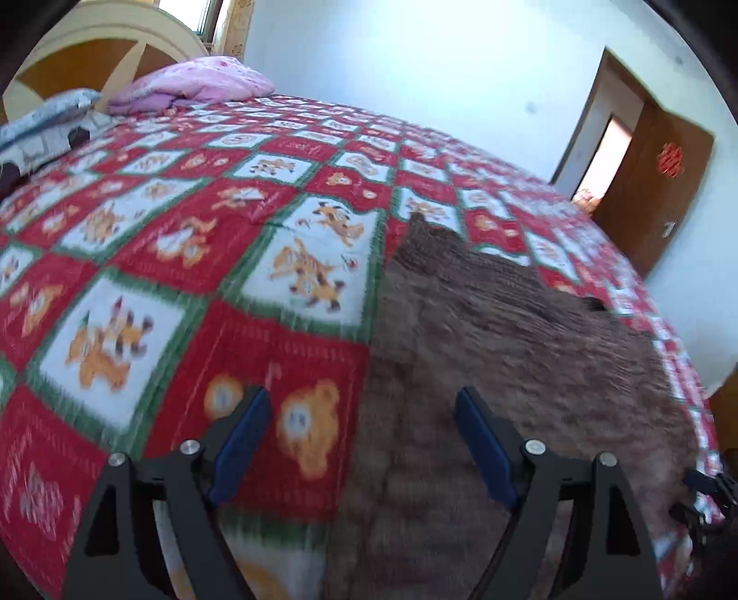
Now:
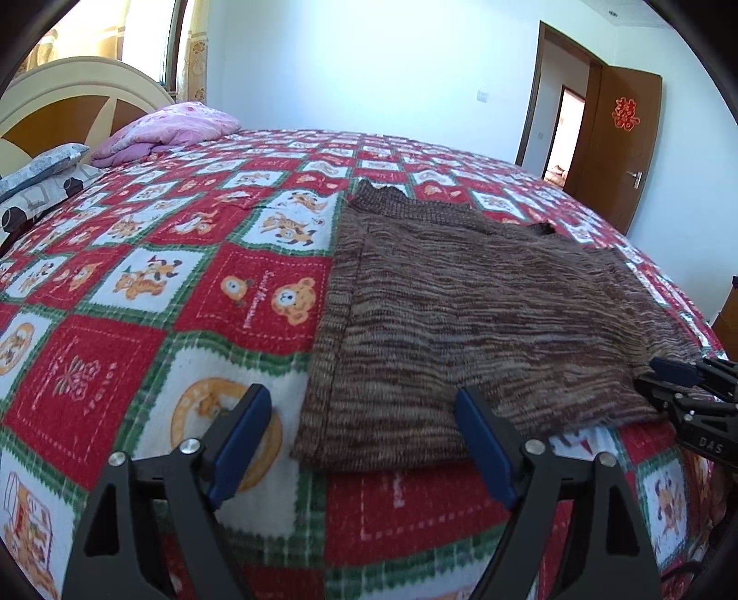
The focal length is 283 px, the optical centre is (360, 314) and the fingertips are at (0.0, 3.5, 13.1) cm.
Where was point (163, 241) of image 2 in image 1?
[136, 268]
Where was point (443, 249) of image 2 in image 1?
[507, 351]
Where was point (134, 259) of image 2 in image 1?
[96, 298]
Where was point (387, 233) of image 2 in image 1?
[445, 326]
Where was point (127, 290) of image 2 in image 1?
[81, 366]
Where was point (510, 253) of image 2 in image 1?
[573, 359]
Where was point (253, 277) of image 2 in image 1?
[253, 378]
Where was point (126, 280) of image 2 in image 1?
[81, 343]
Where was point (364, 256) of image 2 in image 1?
[415, 385]
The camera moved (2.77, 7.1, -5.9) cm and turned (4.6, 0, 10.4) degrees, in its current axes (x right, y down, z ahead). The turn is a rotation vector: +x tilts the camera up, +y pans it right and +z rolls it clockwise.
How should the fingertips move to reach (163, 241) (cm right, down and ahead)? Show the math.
In image 1: (136, 268)
Lens distortion: too large to triangulate
Depth by eye ≈ 19.5 cm
Right of the camera ≈ -17.0 cm
Down from the camera ≈ -6.4 cm
Offset = (right, down, depth) − fingertips = (-17.0, -6.4, 19.5) − (0.0, 3.5, 13.1) = (-17.0, -9.9, 6.4) cm
Between the fingers? no
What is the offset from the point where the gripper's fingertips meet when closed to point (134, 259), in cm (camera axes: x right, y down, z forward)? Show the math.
In image 1: (96, 298)
Lens distortion: too large to triangulate
Depth by eye ≈ 16.8 cm
Right of the camera ≈ -17.9 cm
Down from the camera ≈ -4.4 cm
Offset = (right, down, depth) − fingertips = (-17.9, -4.4, 16.8) − (0.0, 3.5, 13.1) = (-17.9, -7.9, 3.7) cm
Between the fingers? no
